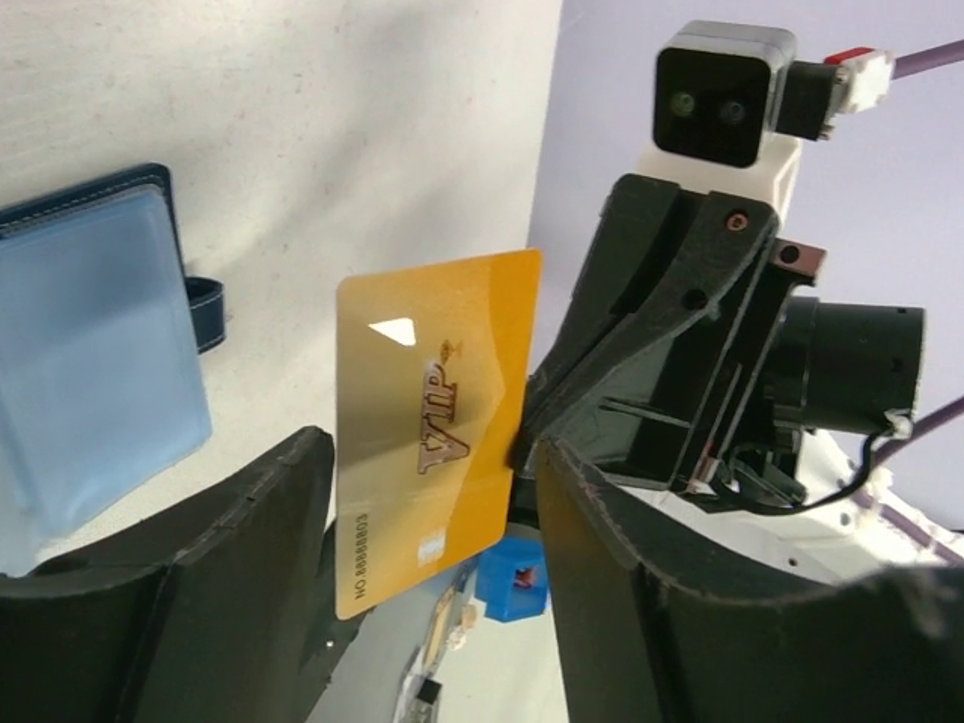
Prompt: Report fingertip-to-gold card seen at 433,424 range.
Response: Around 0.005 m.

